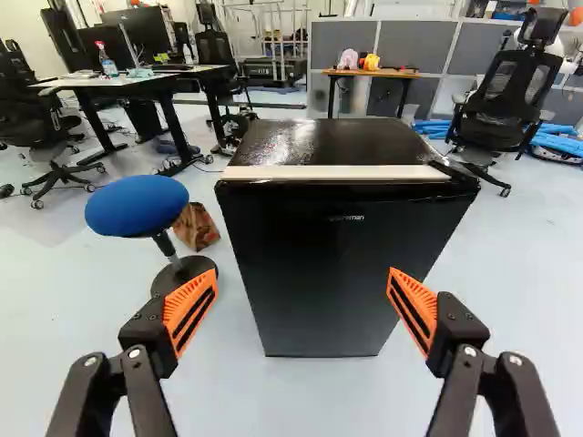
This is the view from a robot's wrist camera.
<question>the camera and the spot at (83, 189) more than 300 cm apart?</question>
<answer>No</answer>
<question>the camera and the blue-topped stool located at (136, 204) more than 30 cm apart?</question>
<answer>Yes</answer>
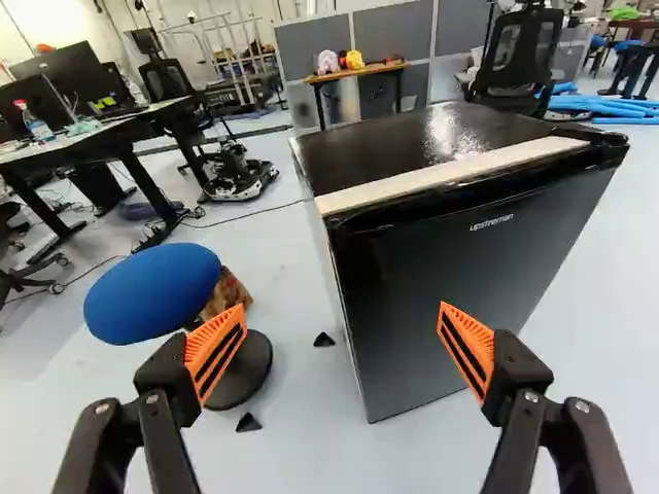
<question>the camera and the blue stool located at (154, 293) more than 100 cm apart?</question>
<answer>No</answer>
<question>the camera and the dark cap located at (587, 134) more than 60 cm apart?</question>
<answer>No</answer>
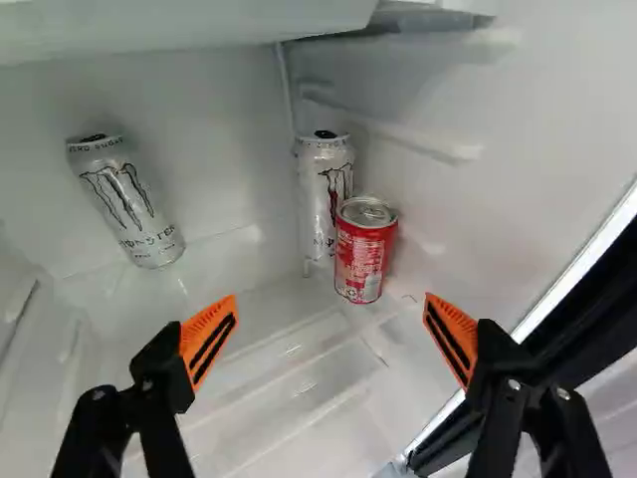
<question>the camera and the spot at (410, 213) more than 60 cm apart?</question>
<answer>No</answer>
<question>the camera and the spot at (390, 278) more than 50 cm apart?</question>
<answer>No</answer>
